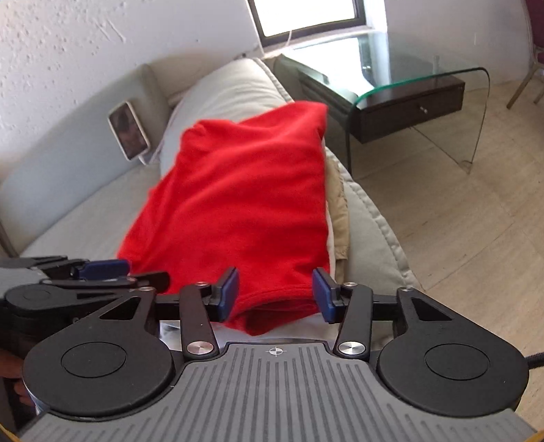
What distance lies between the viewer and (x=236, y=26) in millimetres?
612

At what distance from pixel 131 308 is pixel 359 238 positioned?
0.20 metres

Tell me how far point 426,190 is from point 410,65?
0.42m

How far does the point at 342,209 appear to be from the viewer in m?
0.22

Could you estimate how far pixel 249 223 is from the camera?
21.0 centimetres

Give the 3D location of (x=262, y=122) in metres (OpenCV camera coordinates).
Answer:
(-0.012, -0.123, 0.307)

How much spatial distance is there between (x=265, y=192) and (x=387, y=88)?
465mm

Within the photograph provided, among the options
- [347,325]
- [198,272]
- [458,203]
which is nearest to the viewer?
[347,325]

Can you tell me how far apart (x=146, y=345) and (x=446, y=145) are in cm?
110.6

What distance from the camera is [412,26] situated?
2.346 ft

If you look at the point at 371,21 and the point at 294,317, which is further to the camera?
the point at 371,21

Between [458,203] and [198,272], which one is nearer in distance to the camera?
[198,272]

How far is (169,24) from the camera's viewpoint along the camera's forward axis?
54.4 cm

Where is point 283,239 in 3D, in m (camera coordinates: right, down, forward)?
(0.009, 0.014, 0.197)

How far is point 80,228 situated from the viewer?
0.54 metres

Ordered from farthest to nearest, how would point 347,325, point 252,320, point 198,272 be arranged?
point 198,272 > point 252,320 > point 347,325

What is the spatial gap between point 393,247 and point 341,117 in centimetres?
38.2

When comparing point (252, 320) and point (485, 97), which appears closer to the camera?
point (252, 320)

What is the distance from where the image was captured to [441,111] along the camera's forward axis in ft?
1.84

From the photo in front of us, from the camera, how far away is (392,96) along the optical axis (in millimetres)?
497

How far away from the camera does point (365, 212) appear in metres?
0.25

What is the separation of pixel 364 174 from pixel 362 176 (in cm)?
1.1

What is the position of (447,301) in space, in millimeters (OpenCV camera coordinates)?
(461, 217, 542)
